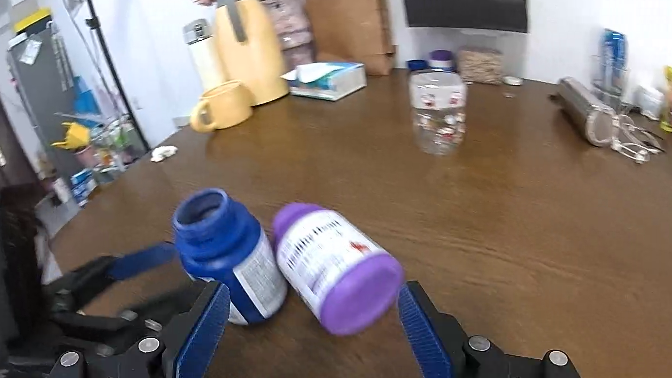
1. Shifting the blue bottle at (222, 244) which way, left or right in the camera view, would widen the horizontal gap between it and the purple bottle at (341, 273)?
left
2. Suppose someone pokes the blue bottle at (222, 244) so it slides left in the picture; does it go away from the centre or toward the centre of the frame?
away from the centre
